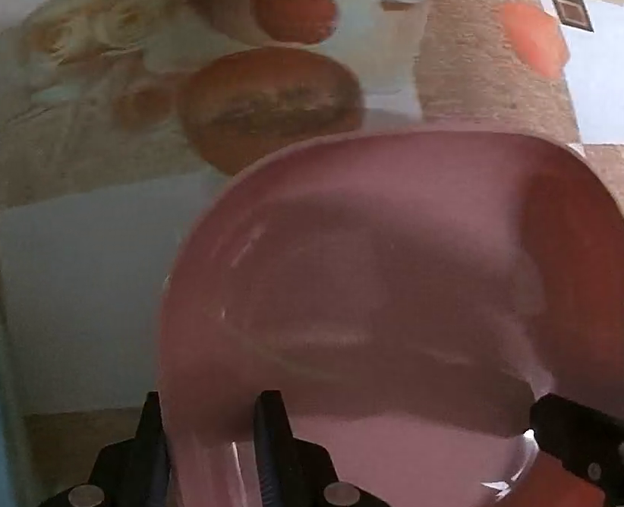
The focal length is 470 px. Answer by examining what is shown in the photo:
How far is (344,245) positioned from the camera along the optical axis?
11.9 cm

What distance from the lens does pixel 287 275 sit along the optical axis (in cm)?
11.6

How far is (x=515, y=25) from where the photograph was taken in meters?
0.141

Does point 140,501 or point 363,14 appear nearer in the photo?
point 140,501

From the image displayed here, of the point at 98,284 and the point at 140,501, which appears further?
the point at 98,284

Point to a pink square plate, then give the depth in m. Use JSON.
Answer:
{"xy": [392, 303], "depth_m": 0.123}

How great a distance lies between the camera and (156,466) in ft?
0.258

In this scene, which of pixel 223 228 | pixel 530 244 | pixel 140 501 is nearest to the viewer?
pixel 140 501

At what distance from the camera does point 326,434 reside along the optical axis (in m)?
0.119

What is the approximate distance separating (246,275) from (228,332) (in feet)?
0.049

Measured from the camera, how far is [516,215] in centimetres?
13.0

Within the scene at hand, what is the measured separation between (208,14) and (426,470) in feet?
0.502

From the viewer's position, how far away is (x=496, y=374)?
130mm

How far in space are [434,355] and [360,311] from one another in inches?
1.03

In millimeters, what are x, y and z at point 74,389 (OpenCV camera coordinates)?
(-68, 39, 117)

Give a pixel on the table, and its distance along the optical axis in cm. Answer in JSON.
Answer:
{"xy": [476, 23], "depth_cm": 13.7}

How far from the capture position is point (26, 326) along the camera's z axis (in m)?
0.114

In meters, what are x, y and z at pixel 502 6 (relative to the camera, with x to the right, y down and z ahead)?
(0.072, -0.087, 0.140)

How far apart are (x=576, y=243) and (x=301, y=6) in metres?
0.112
